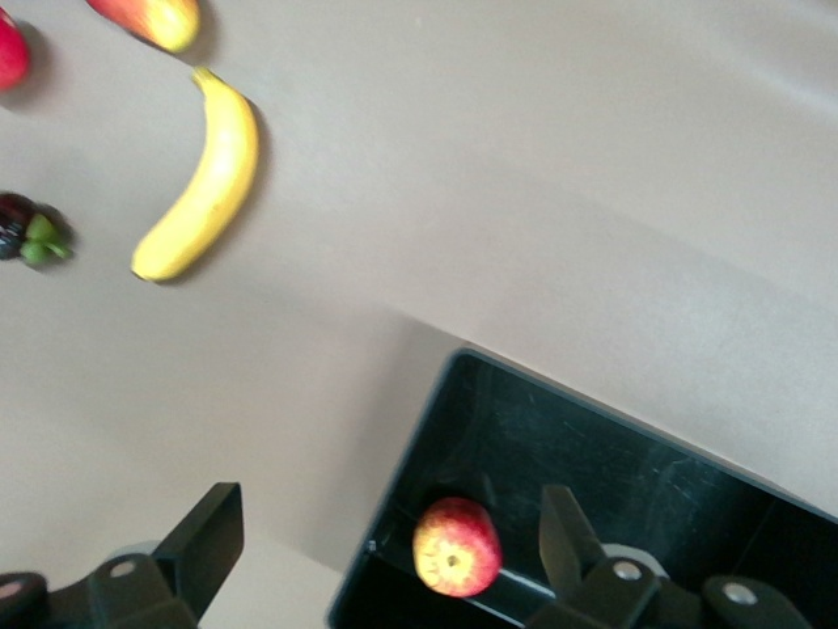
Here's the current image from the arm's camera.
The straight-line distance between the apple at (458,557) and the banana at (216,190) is 35.6 centimetres.
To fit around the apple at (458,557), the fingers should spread 7.0 centimetres.
